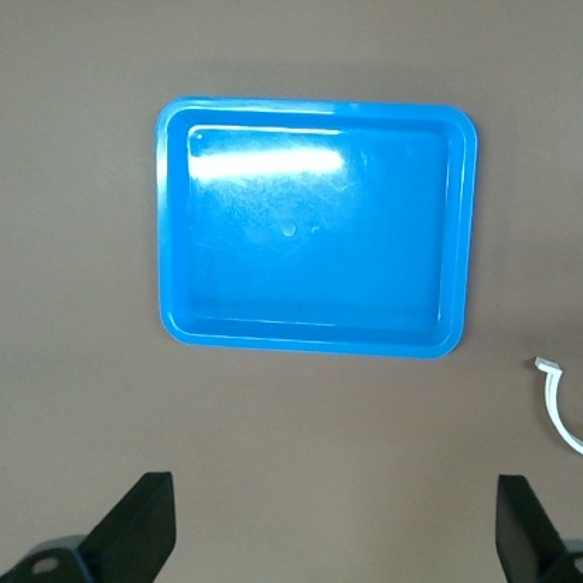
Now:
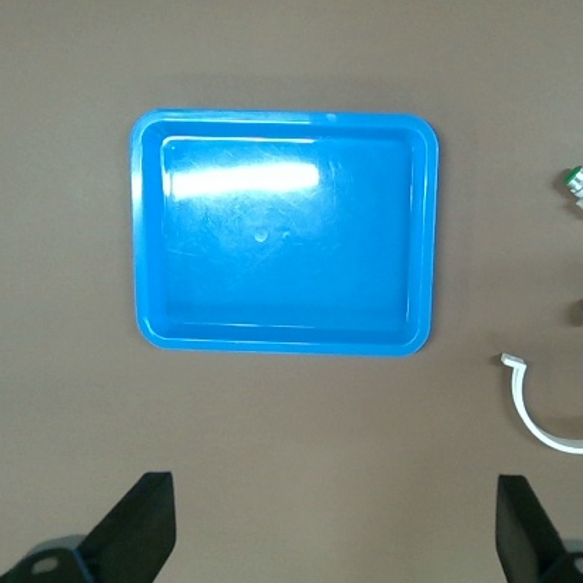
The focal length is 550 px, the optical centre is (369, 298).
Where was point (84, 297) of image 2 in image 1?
[107, 289]
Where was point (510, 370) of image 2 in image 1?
[544, 374]
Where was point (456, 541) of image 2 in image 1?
[481, 547]
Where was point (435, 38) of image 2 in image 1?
[476, 25]
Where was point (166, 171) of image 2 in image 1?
[192, 161]
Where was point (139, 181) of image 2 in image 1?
[164, 171]
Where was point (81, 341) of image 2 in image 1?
[103, 334]
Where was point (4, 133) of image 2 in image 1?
[28, 119]
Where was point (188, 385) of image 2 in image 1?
[212, 381]
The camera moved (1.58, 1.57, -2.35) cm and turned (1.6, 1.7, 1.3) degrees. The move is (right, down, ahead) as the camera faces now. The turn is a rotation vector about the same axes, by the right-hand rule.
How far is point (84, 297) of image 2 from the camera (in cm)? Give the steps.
Same point in image 1: (107, 289)
Lens distortion: small
Without the rotation = (107, 289) rotated by (-1.6, -1.7, -1.3) degrees = (87, 311)
Shift in y = 311 − 297 = 14 px
Pixels from centre = 311 − 298 = 13 px
Depth = (focal length × move down − pixels from centre × move ahead) ÷ shift = (550 × 1.57 − 13 × (-2.35)) ÷ 14 = (863.5 − (-30.55)) ÷ 14 = 894.05 ÷ 14 = 63.9 cm
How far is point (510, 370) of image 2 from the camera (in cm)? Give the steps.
Same point in image 1: (544, 374)
Lens distortion: small
Without the rotation = (544, 374) rotated by (-1.6, -1.7, -1.3) degrees = (529, 385)
Shift in x = 529 − 510 = 19 px
Pixels from centre = 529 − 369 = 160 px
Depth = (focal length × move right − pixels from centre × move ahead) ÷ shift = (550 × 1.58 − 160 × (-2.35)) ÷ 19 = (869 − (-376)) ÷ 19 = 1245 ÷ 19 = 65.5 cm
